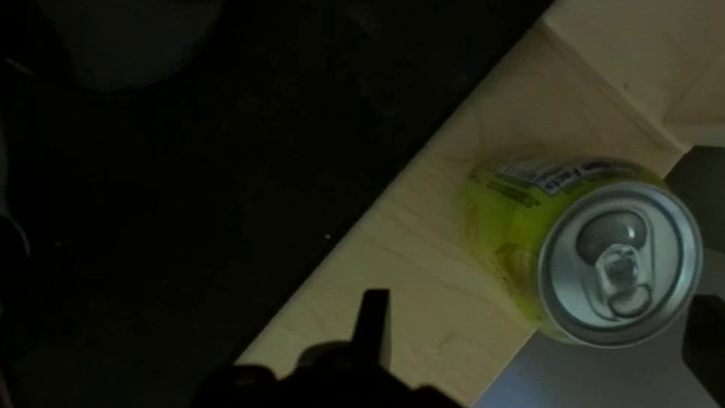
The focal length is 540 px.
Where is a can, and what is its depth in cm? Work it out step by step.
Pixel: (582, 232)
Endpoints: (581, 159), (581, 342)
Apparent size = 342 - 159 = 183 px
Real size ≈ 5.8 cm
Depth = focal length * real size / apparent size = 540 * 5.8 / 183 = 17.1 cm
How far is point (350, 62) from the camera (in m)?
0.25
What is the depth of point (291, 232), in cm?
26.9
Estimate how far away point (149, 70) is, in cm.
23.1
